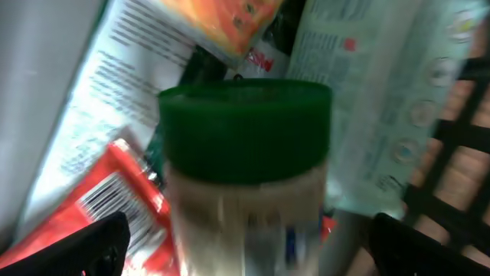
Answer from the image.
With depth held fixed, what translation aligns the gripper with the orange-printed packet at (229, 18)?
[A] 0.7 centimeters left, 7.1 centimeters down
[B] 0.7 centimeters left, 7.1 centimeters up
B

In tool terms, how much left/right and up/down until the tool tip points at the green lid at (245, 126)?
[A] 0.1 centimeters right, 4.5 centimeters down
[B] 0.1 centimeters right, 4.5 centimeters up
B

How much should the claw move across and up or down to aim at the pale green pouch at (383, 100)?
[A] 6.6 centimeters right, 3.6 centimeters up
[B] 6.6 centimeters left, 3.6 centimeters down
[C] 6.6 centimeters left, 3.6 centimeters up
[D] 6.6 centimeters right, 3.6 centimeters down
A

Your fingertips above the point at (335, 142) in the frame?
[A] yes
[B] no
B

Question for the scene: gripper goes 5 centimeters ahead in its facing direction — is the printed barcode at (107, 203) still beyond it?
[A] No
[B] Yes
A

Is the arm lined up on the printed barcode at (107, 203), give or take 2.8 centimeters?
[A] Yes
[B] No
B

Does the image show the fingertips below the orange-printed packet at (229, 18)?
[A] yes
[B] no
A

